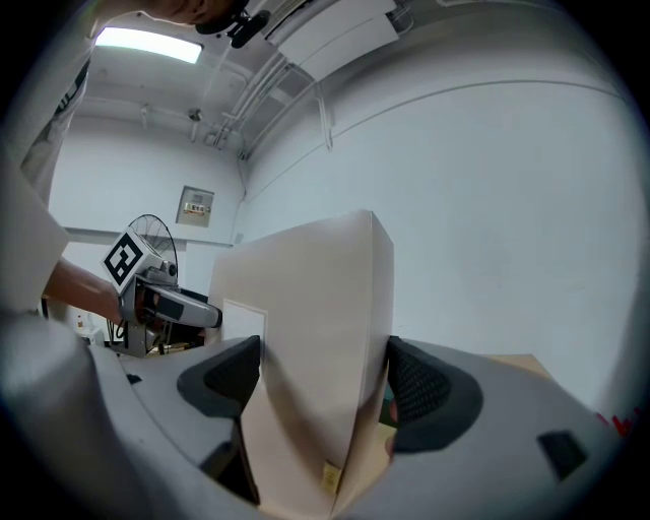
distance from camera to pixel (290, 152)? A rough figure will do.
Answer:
approx. 1.39 meters
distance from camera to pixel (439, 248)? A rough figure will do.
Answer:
approx. 0.56 meters
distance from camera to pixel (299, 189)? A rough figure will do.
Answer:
approx. 1.24 meters
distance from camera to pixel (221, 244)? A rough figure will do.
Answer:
approx. 1.98 meters
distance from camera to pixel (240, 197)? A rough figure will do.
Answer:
approx. 2.16 meters
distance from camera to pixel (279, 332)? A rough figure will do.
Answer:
approx. 0.08 meters
